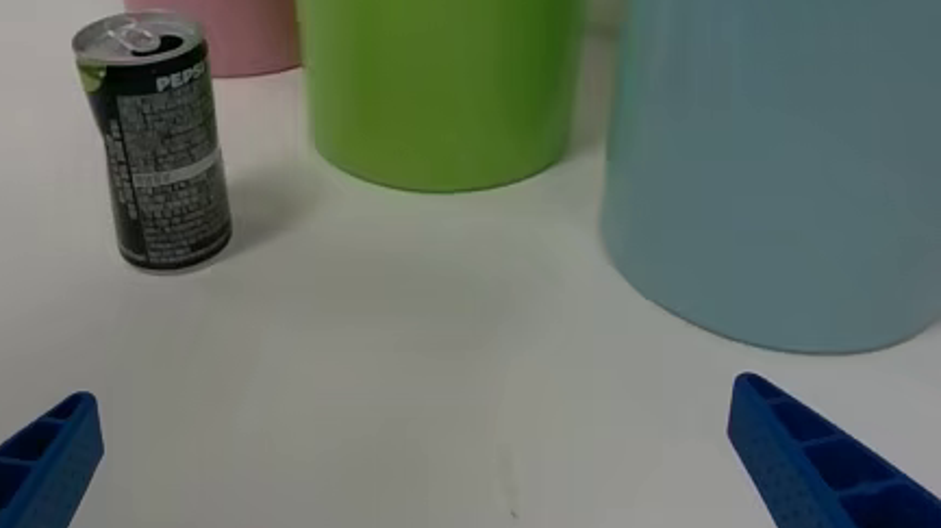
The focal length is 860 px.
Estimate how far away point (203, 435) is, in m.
0.301
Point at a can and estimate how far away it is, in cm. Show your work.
Position in the image: (155, 140)
Edge pixels: (130, 11), (191, 267)
Span in pixels = sqrt((191 - 130)**2 + (267 - 11)**2) = 263 px
Real span ~ 11.3 cm
Distance = focal length * real span / span in pixels = 860 * 11.3 / 263 = 37.0 cm
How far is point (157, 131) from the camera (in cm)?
33.9
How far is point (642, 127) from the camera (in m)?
0.335
